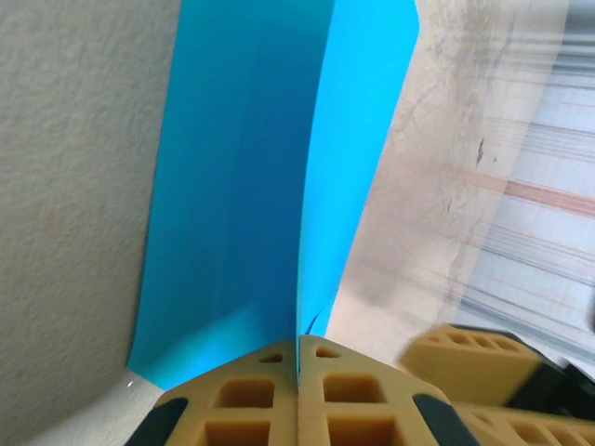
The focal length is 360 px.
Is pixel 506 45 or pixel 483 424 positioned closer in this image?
pixel 483 424

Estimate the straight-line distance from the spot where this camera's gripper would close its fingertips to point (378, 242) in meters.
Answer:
0.107

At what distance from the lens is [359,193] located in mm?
149

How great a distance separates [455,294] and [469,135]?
12.53 inches

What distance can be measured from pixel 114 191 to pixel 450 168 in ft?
0.798

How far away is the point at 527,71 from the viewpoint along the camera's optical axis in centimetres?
39.3

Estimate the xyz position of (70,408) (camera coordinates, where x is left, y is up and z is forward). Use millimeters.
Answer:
(45, -38, 73)

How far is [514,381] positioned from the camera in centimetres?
16.8

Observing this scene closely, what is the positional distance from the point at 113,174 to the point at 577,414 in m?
0.202

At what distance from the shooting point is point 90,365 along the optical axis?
0.241ft

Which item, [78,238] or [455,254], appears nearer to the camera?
[78,238]

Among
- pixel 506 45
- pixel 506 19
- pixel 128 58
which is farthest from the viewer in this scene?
pixel 506 45

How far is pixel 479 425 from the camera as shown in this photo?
11.7 centimetres

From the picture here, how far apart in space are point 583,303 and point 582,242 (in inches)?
3.87

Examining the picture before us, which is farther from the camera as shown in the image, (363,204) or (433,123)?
(433,123)

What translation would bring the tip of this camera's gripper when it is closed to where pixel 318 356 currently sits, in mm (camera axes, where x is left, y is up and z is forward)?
(-5, 4, -13)

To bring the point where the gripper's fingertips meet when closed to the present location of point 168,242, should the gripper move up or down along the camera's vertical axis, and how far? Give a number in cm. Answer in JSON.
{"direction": "up", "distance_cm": 3.0}

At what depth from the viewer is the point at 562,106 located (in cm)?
61.3

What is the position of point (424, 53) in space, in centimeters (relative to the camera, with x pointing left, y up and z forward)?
(-5.7, 7.3, 15.7)

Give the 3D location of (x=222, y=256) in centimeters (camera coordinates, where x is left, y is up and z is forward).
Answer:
(1.7, -0.9, 8.6)

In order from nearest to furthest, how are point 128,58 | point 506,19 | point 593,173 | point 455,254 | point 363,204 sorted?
point 128,58, point 363,204, point 506,19, point 455,254, point 593,173

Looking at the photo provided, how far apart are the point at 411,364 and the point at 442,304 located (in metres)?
0.320

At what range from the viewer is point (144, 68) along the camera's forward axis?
0.063 metres

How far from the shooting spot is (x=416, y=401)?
0.200ft

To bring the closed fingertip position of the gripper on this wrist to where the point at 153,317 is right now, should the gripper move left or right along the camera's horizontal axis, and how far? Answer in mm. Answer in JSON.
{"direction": "left", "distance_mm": 32}

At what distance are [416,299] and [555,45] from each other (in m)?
0.476

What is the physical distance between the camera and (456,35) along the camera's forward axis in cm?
18.2
